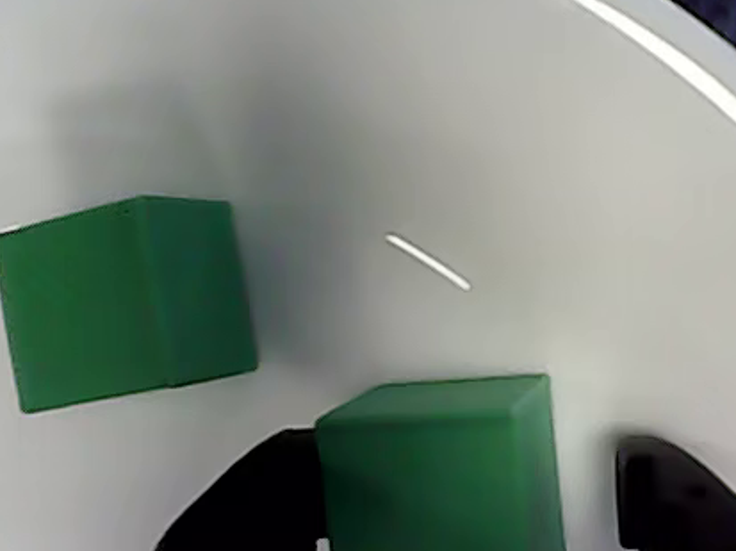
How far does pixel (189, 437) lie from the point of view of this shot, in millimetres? I'd say 122 mm.
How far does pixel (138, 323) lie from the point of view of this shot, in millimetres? I'd say 101 mm.
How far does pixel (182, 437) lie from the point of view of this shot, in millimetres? I'd say 122 mm.
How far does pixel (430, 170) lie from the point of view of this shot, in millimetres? I'd say 112 mm.
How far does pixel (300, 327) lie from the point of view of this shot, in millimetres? I'd say 118 mm.
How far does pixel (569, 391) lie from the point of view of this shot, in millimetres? I'd say 108 mm.
